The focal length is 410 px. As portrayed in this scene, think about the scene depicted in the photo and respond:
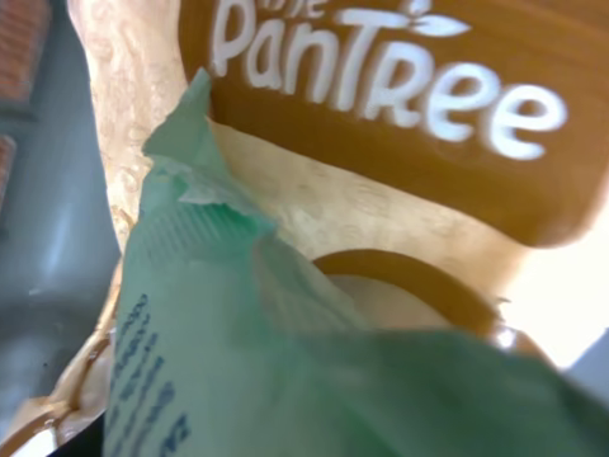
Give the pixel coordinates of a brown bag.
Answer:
[412,140]

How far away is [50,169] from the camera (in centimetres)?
11.3

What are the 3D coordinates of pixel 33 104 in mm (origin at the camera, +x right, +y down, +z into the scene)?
(-73, -33, 105)

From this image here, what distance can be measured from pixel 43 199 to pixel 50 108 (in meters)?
0.027

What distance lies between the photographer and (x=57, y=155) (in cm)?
11.2

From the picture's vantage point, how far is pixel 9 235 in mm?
115

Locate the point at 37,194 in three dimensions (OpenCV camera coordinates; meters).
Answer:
(-0.078, -0.010, 0.114)

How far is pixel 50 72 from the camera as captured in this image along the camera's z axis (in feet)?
0.338

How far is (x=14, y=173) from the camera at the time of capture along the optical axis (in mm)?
109

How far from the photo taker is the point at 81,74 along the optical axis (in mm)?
107

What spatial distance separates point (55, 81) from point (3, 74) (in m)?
0.012

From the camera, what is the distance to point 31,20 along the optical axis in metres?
0.094

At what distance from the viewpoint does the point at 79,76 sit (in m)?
0.107

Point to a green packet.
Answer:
[246, 331]
